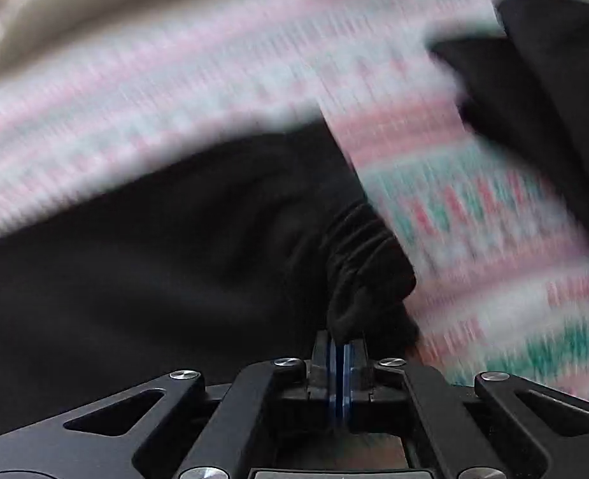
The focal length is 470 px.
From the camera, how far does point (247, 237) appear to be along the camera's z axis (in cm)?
20.1

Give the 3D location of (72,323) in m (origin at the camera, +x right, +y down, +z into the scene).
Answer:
(-0.101, 0.038, 0.194)

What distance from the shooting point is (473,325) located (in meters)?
0.173

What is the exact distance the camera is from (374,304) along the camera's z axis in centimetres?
14.4

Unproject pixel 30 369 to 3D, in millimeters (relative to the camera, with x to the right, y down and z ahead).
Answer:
(-119, 58, 182)

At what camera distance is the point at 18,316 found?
0.666 feet

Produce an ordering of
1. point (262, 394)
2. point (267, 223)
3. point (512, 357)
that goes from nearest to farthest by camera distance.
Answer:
1. point (262, 394)
2. point (512, 357)
3. point (267, 223)

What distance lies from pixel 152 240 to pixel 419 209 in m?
0.130

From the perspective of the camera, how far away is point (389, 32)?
39.3 cm

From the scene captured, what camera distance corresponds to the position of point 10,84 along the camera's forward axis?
673 mm

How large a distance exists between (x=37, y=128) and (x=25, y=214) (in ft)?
0.615

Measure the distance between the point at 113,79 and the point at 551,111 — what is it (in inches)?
18.44

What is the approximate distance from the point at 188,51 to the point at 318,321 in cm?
42.5

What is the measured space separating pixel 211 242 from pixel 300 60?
249mm

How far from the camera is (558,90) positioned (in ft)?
0.661

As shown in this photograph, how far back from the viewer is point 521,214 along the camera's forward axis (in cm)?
20.5

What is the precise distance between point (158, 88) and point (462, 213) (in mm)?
336

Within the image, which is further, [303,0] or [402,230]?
[303,0]

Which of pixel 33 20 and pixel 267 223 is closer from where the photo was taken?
pixel 267 223

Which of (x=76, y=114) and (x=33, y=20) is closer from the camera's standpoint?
(x=76, y=114)

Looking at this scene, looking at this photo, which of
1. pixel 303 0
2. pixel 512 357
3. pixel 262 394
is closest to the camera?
pixel 262 394

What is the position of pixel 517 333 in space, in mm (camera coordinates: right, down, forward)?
(85, 37, 165)

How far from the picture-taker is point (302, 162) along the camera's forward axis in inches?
8.87
